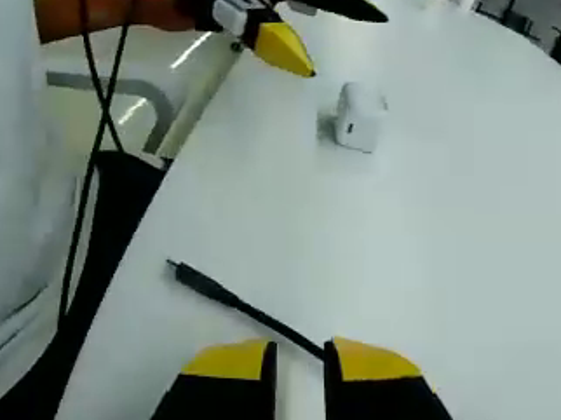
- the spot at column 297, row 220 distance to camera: 21.9 cm
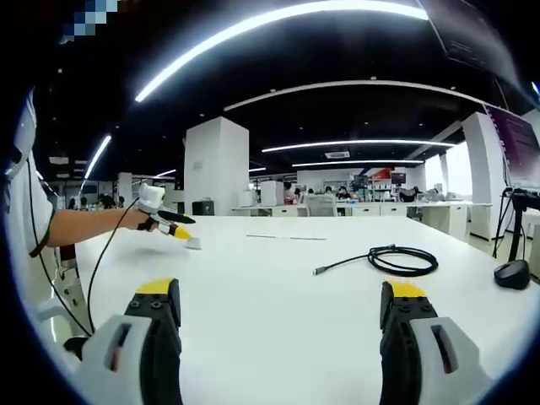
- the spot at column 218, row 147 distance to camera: 319.5 cm
